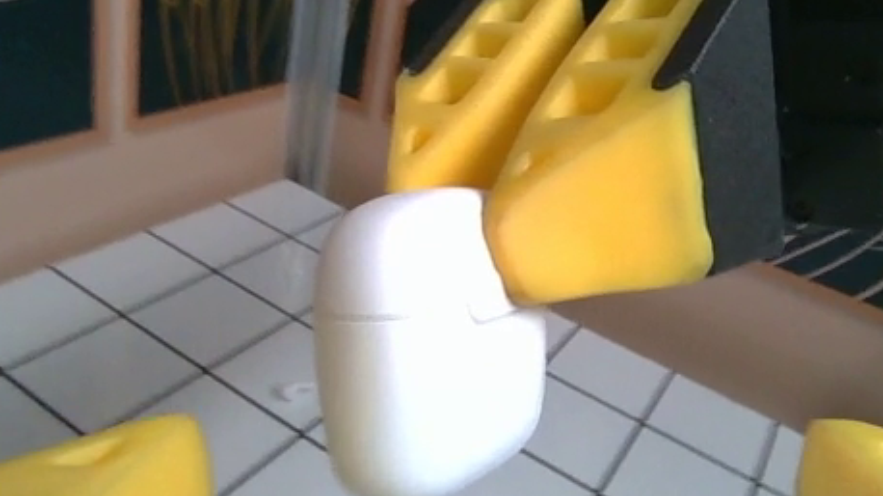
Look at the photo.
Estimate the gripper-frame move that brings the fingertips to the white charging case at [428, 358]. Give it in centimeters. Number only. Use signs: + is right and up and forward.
-1.0, 0.4, 1.3
